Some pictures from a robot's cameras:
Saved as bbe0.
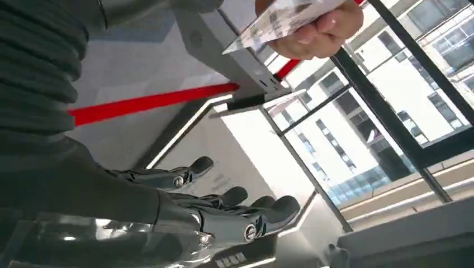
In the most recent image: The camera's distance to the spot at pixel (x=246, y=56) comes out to 1.3 meters.
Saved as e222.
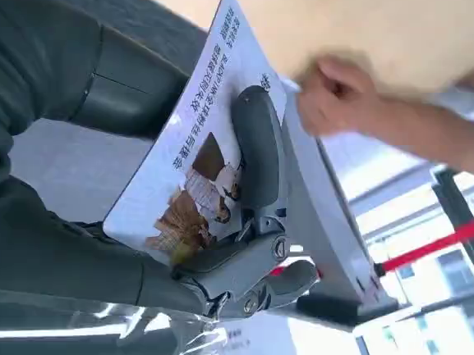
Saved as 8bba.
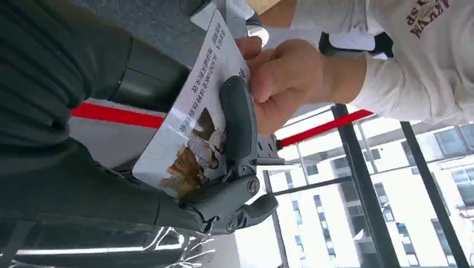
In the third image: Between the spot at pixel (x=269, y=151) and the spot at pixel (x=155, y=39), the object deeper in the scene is the spot at pixel (x=155, y=39).
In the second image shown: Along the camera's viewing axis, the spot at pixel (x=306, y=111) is 0.4 meters out.
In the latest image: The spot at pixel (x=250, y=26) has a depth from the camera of 1.7 meters.
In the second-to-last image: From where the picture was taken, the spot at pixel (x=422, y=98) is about 0.5 meters away.
